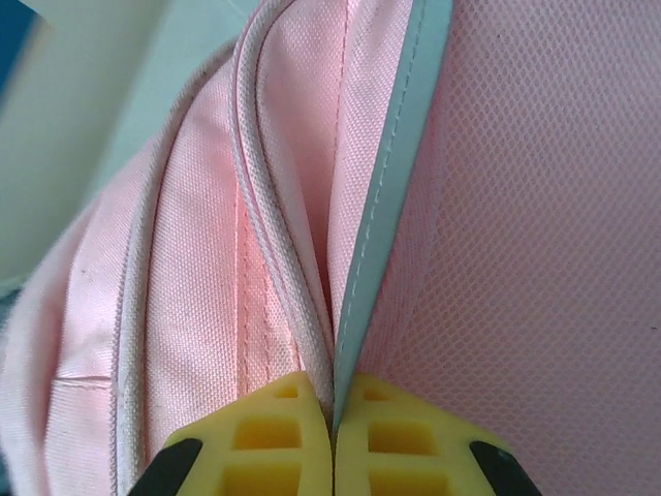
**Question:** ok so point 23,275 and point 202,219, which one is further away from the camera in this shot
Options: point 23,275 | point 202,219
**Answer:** point 23,275

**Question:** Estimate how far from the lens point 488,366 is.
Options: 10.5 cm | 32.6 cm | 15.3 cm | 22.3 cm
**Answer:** 10.5 cm

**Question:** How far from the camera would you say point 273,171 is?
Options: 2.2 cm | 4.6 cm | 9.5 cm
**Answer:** 9.5 cm

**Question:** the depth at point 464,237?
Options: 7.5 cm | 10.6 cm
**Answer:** 10.6 cm

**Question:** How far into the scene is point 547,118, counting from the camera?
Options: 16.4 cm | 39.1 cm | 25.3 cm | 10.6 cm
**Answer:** 10.6 cm

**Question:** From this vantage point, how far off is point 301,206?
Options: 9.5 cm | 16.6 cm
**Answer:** 9.5 cm

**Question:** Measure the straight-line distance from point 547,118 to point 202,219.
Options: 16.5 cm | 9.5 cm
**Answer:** 9.5 cm

